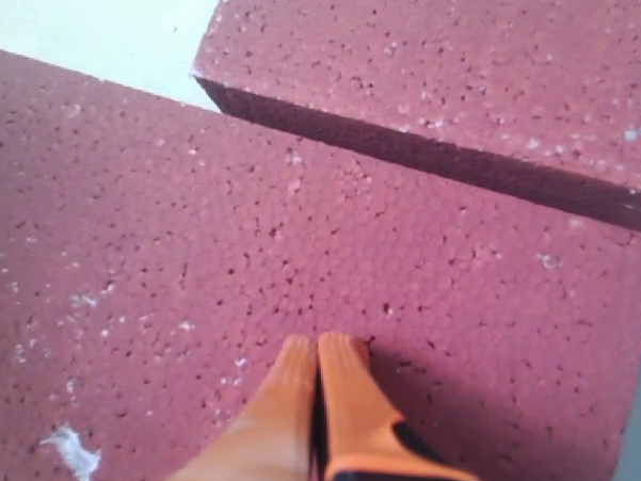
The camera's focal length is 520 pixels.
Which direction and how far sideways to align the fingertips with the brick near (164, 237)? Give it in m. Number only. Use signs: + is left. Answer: 0.043
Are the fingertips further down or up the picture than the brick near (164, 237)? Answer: down
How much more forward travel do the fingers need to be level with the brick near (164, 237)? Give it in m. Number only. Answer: 0.037
